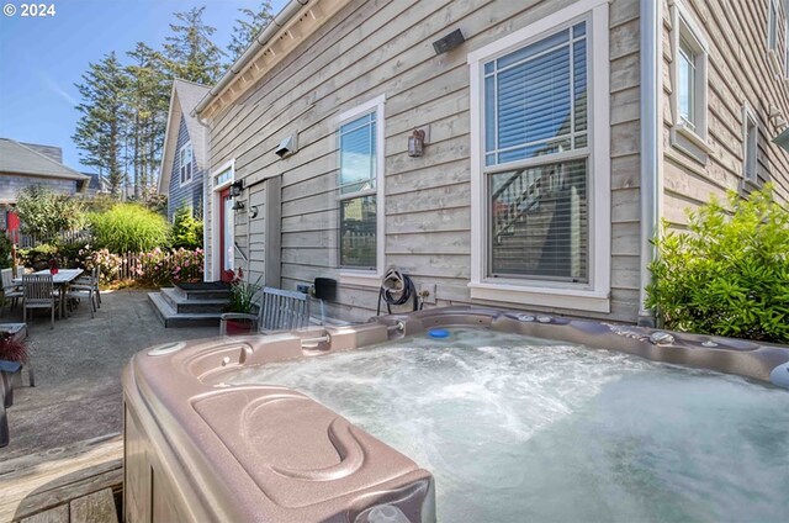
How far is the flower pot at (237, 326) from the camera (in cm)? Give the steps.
Edge pixels: (225, 326), (252, 326)
Real size ≈ 30.0 cm
Apparent size = 252 − 225 = 27 px
Focal length ≈ 430 px
Depth = focal length × real size ÷ apparent size = 430 × 30.0 ÷ 27 = 477.8 cm
